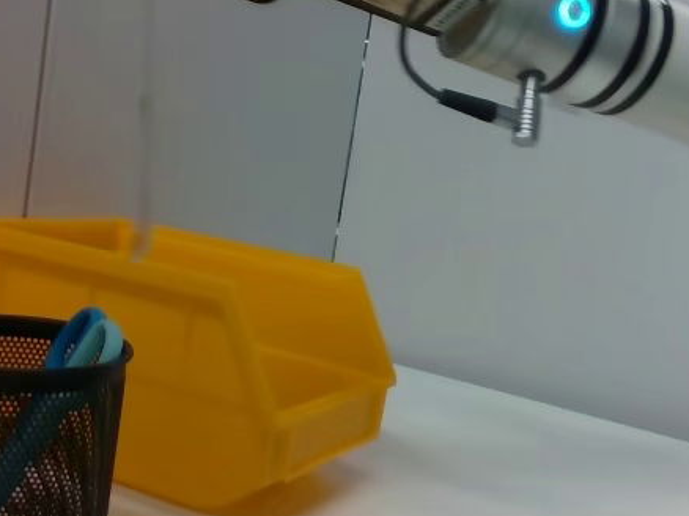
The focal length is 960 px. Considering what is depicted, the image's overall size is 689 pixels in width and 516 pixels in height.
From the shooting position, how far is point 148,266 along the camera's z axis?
0.462m

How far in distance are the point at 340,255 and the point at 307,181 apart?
0.095 meters

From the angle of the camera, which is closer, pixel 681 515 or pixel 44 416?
pixel 44 416

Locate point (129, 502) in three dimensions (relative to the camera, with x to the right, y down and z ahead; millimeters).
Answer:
(-105, 120, 474)

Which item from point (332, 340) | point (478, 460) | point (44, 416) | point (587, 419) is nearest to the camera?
point (44, 416)

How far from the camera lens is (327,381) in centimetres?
55.9

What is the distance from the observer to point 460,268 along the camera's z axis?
0.854 m

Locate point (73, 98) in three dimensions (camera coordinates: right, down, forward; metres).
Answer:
(-0.162, -0.096, 0.576)

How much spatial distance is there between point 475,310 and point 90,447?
1.819ft

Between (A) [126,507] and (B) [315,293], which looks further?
(B) [315,293]

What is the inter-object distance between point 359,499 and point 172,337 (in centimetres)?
14.5

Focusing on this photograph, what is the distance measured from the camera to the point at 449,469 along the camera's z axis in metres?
0.601

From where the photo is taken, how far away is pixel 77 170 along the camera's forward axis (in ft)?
1.934

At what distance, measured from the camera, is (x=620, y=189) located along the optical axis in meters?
0.796

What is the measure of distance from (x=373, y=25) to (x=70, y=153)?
0.382 meters

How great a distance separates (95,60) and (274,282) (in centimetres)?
17.4

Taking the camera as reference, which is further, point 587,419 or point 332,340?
point 587,419

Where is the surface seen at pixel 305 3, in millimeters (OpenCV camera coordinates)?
(-31, -208, 780)

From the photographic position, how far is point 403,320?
87.7 cm

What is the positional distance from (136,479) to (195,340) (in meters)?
0.085

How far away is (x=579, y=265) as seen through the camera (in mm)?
813

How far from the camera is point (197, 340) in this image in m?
0.455

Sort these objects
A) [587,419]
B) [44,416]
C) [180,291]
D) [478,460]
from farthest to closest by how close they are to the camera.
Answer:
[587,419] → [478,460] → [180,291] → [44,416]
